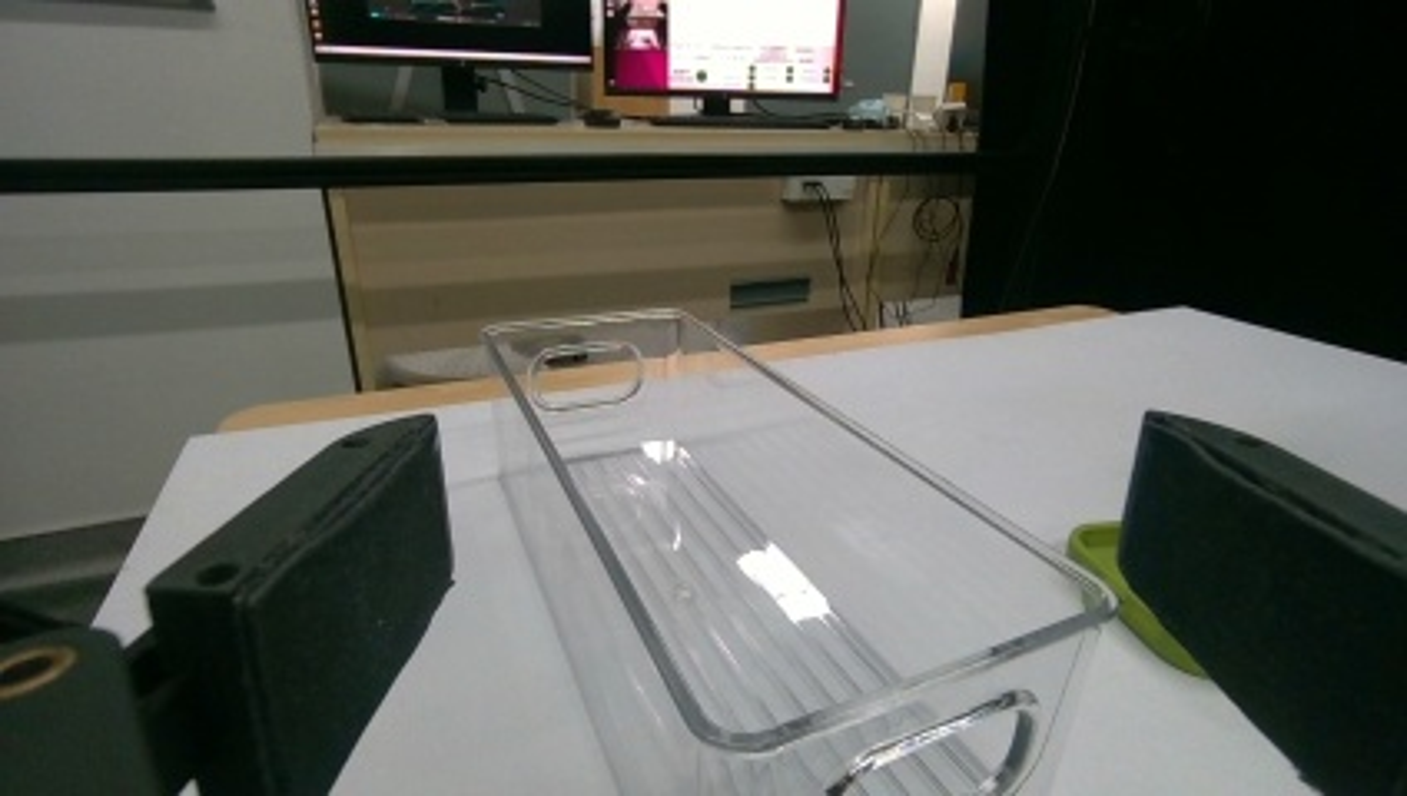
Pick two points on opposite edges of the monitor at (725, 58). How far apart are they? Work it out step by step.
True span ≈ 60.6 cm
Edge pixels: (605, 58), (841, 58)
Apparent span = 841 − 605 = 236 px
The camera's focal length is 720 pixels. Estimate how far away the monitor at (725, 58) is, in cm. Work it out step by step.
Depth = focal length × true span / apparent span = 720 × 60.6 / 236 = 184.9 cm
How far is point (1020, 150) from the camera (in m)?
1.43
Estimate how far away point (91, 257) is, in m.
1.14
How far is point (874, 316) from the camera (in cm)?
185.4
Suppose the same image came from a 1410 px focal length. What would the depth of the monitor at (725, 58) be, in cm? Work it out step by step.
Depth = focal length × true span / apparent span = 1410 × 60.6 / 236 = 362.1 cm
